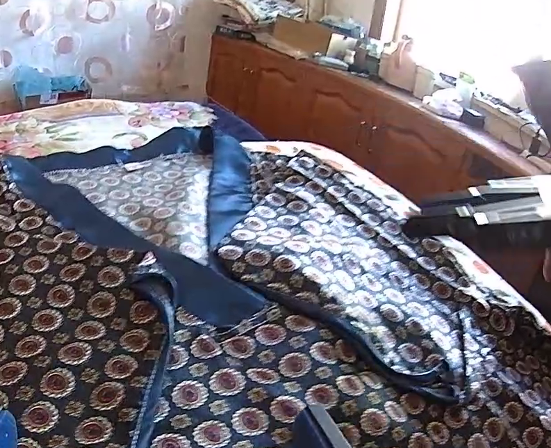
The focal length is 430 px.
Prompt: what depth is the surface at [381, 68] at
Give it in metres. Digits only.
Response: 1.99

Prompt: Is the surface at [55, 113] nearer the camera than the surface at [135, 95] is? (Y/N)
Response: Y

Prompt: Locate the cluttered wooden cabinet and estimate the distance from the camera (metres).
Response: [338, 108], 1.86 m

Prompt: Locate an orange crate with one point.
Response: not in frame

